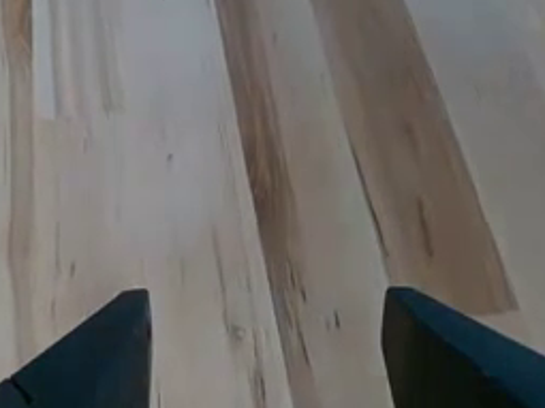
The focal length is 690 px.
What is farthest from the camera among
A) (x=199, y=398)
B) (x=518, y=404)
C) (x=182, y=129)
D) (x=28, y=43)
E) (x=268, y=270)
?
(x=28, y=43)

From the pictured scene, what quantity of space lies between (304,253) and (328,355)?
0.133 ft

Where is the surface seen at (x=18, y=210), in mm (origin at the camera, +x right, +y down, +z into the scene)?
(-103, 3, 274)

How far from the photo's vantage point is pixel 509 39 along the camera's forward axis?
0.319 metres

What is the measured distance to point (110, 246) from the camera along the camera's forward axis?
267mm

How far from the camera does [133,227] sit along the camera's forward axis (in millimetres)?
271

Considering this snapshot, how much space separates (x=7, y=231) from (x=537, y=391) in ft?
0.777

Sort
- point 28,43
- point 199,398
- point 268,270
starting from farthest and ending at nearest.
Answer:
1. point 28,43
2. point 268,270
3. point 199,398

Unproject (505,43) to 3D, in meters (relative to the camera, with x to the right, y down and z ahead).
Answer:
(0.103, -0.072, 0.317)

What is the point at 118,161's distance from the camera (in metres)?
0.285

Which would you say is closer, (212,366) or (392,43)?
(212,366)

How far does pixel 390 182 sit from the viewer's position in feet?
0.926

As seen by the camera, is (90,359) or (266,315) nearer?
(90,359)

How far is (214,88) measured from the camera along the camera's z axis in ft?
0.996

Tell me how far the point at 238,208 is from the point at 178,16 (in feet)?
0.351

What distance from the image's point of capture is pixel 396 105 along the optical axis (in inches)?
11.84

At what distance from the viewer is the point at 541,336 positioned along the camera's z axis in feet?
0.832

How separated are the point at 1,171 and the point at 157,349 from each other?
10.4cm

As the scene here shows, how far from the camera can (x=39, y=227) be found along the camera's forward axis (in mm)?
270

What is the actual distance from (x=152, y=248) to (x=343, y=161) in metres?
0.085

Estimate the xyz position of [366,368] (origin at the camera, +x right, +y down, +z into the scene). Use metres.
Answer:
(0.032, 0.057, 0.246)

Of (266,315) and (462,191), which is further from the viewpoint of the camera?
(462,191)

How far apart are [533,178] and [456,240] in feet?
0.142
